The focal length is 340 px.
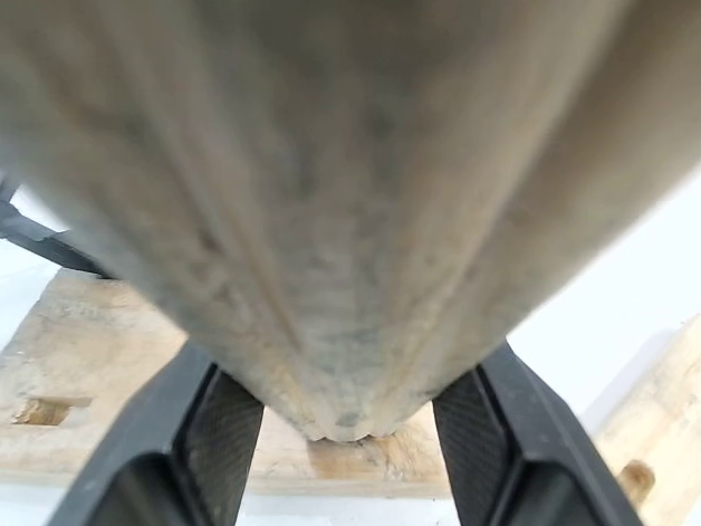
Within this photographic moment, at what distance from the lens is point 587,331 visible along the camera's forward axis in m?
0.144

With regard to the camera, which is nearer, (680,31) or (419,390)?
(680,31)

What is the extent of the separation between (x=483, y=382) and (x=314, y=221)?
0.046 m

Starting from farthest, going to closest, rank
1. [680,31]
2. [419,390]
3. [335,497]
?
[335,497]
[419,390]
[680,31]

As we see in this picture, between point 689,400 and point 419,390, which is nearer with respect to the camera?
point 419,390

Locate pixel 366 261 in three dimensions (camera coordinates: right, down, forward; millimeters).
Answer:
(2, 0, 47)

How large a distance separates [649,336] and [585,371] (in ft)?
0.112

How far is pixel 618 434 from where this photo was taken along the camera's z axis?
10.8 centimetres

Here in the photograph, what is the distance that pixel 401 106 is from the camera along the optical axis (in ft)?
0.114

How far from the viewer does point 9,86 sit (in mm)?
32

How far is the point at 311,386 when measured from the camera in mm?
66

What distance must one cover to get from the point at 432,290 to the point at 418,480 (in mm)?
78

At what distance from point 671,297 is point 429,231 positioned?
17.2 cm

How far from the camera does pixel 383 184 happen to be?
0.039 meters

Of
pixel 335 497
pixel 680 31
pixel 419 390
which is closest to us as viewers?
pixel 680 31

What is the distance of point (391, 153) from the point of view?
0.122 ft

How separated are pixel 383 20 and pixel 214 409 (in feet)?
0.211

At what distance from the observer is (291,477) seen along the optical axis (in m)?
0.100

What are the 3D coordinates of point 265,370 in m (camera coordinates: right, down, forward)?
(-0.016, 0.020, 0.063)

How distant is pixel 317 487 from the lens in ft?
0.327

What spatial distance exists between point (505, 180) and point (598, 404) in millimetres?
126

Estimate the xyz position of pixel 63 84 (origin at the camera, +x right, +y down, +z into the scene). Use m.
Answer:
(-0.027, -0.017, 0.033)

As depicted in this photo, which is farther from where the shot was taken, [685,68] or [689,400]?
[689,400]
